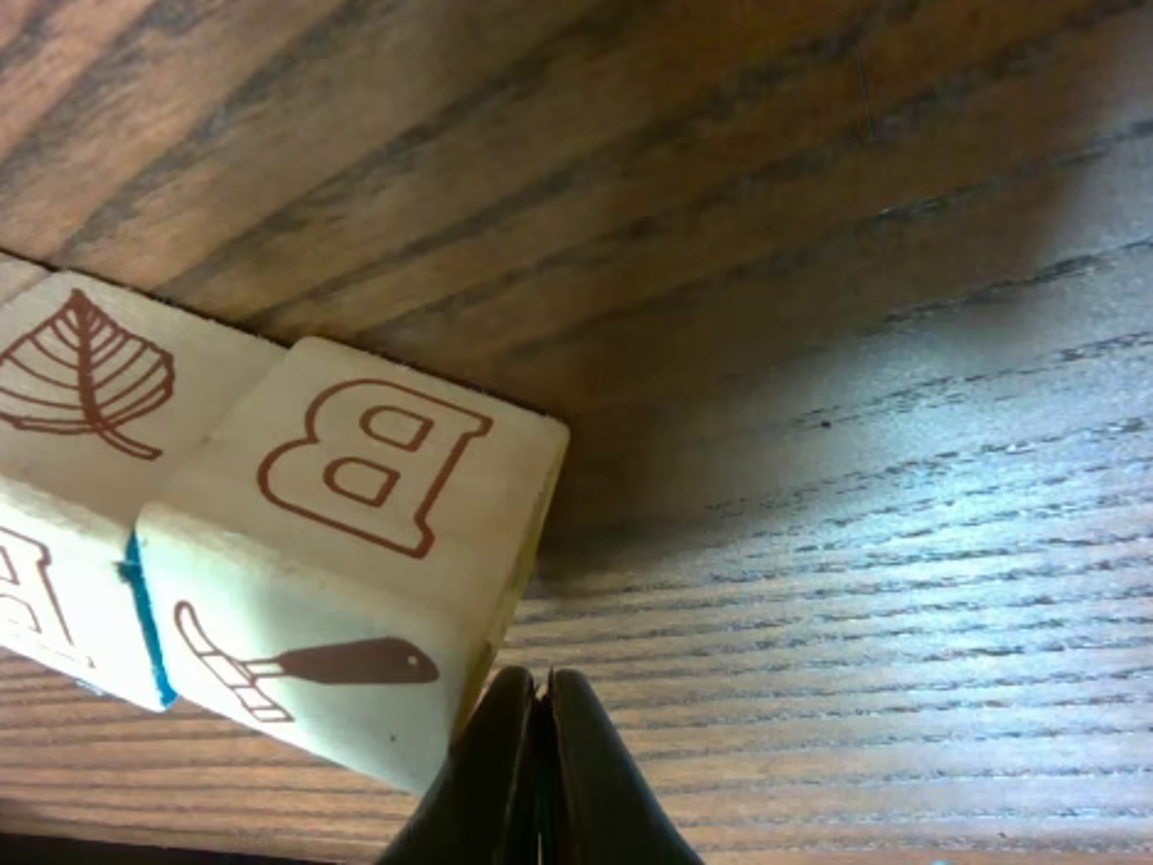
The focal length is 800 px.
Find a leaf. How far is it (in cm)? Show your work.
Location: (82, 374)
Edges: (7, 349), (174, 390)
Size in the image = √((174 - 7)² + (390 - 349)²) = 172 px
Physical size ≈ 1.8 cm
Distance = focal length × physical size / size in the image = 800 × 1.8 / 172 = 8.4 cm
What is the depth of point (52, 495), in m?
0.069
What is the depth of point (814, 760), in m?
0.112
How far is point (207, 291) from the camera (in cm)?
8.9
